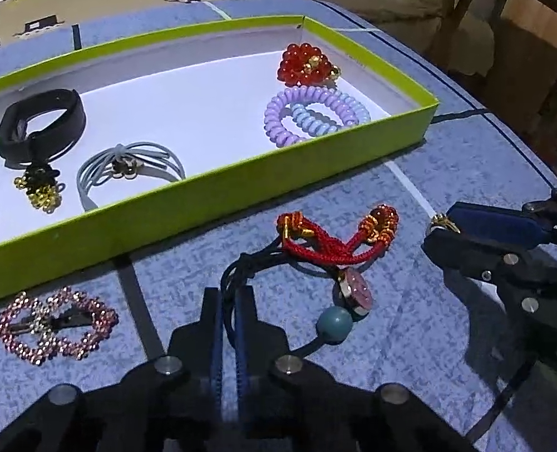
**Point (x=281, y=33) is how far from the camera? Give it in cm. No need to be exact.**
I'd say 26 cm.

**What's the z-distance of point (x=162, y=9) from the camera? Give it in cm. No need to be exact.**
31 cm, roughly.

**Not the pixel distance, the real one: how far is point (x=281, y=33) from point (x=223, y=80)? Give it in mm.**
That's roughly 83 mm.

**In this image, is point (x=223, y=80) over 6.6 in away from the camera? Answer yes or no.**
Yes

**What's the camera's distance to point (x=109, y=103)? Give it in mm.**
About 193 mm.

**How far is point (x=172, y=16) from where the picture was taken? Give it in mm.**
296 mm, roughly.

